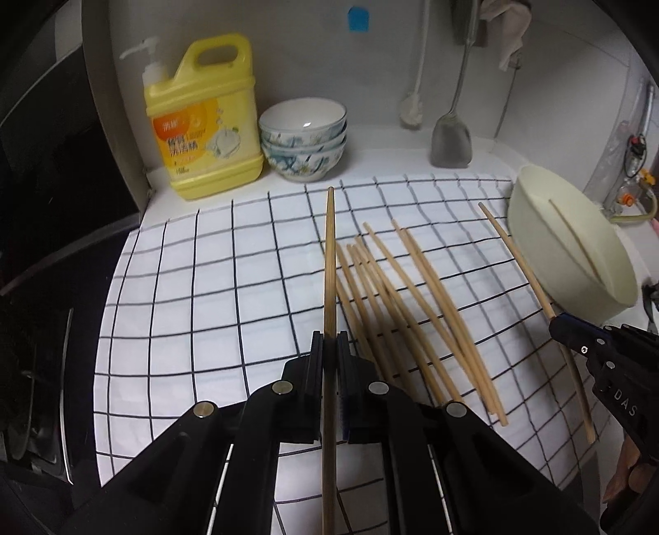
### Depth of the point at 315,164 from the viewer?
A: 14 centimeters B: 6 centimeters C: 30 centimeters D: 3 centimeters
C

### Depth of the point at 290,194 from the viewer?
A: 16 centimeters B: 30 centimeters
B

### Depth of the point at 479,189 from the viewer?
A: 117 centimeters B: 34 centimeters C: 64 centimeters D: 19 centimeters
B

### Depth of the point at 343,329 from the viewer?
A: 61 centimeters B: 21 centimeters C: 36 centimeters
B

